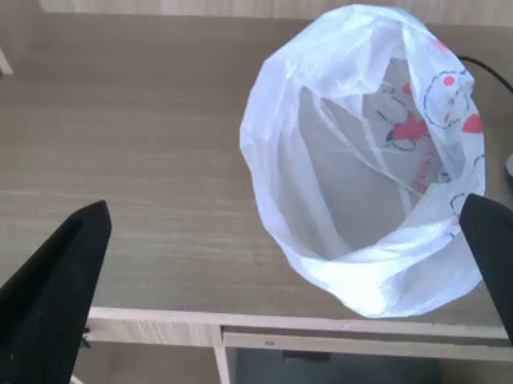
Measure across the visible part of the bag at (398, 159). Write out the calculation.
Actual size ≈ 22.3 cm
Opposite edges: (249, 166), (482, 156)
Size in the image = sqrt((482 - 249)^2 + (166 - 156)^2) = 233 px
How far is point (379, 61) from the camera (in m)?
0.534
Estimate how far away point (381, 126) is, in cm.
55.9
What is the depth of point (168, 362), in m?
1.004
